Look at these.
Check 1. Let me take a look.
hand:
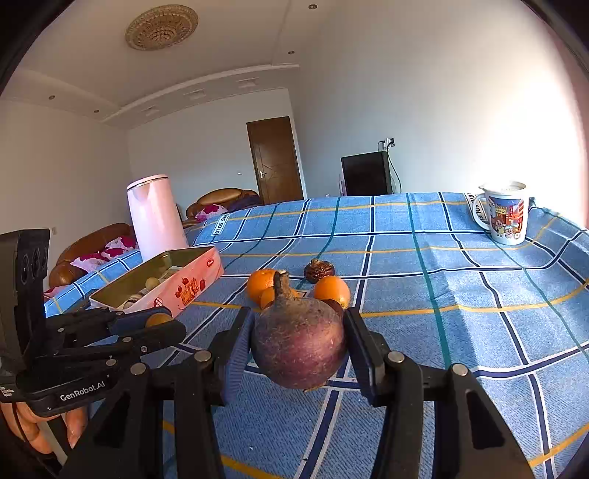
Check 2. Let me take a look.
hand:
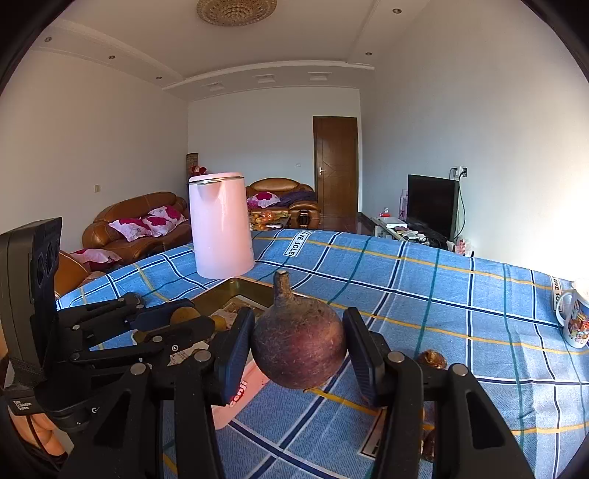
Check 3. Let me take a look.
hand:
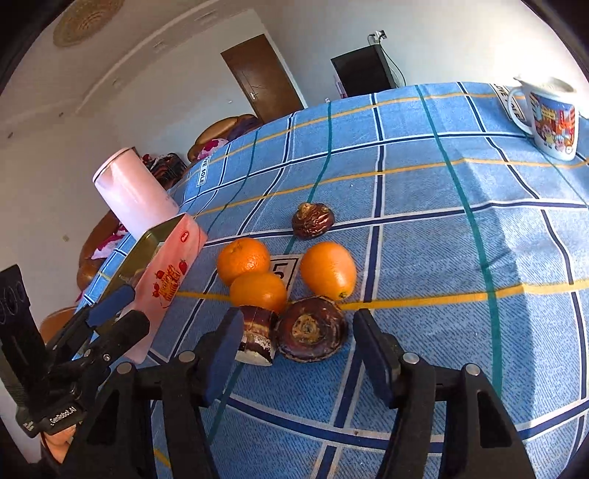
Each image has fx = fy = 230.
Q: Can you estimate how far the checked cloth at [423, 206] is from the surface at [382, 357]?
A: 0.140 m.
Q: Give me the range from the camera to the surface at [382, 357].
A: 0.073 m.
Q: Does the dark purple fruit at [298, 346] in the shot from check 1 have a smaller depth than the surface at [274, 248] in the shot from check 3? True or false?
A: True.
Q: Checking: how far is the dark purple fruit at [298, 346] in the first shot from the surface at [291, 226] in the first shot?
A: 0.413 m.
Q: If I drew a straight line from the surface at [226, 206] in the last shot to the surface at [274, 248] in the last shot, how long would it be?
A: 0.169 m.
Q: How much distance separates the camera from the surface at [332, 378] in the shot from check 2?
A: 0.216 m.
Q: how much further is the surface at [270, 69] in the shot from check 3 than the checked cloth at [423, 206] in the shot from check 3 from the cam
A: 2.978 m.
